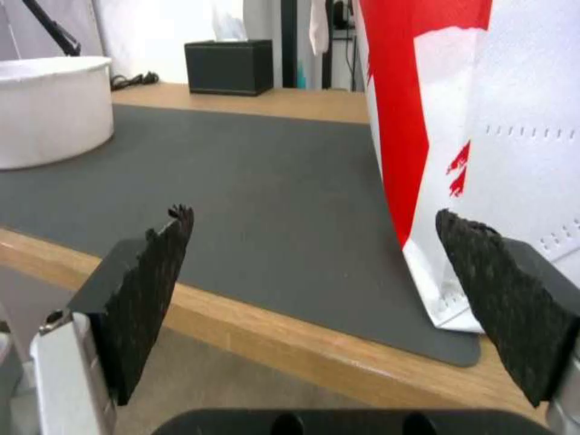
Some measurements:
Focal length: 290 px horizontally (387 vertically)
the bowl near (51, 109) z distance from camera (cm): 39
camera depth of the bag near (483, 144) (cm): 16
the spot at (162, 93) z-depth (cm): 80
